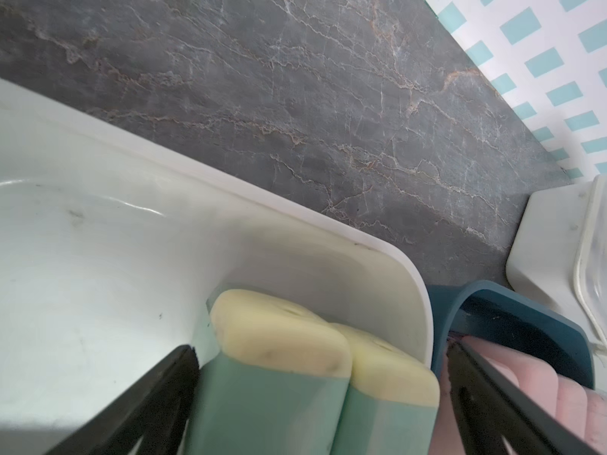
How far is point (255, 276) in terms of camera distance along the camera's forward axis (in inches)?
6.51

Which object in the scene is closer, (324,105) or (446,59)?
(324,105)

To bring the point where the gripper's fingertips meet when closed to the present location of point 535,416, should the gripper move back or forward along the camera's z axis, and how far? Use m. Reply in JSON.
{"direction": "back", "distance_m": 0.036}

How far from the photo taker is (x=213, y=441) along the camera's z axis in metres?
0.081

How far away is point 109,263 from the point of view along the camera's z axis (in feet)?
0.446

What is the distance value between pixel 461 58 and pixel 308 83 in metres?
0.214

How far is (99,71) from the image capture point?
5.49 inches

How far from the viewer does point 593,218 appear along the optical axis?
24.4 centimetres

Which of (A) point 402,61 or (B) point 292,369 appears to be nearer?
(B) point 292,369

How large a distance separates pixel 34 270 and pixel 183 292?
2.44 inches

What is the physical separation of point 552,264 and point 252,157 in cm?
31.4

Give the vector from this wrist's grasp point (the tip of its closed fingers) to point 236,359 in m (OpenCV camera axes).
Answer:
(-0.028, -0.008, -0.011)

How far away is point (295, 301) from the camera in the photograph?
6.93 inches

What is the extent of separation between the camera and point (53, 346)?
0.127 m

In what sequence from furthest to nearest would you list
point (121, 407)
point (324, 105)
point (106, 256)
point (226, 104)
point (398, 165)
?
point (398, 165) → point (324, 105) → point (226, 104) → point (106, 256) → point (121, 407)

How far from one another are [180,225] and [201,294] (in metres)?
0.038

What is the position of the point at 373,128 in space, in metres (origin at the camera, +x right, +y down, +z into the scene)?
(0.062, -0.081, 0.217)

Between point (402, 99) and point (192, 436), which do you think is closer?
point (192, 436)

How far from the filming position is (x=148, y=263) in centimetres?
14.3

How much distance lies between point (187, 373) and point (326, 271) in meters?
0.106

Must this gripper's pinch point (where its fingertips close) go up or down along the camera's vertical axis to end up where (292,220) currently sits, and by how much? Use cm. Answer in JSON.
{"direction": "up", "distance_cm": 5.1}

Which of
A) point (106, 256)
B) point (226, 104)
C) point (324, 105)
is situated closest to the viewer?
point (106, 256)

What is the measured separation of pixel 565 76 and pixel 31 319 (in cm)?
52.8

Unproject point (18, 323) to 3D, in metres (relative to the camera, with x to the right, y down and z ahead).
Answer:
(-0.125, 0.040, 0.122)

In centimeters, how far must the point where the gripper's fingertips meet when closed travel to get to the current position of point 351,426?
3.0

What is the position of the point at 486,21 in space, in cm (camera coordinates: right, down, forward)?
(21.4, -22.4, 27.6)

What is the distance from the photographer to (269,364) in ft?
0.286
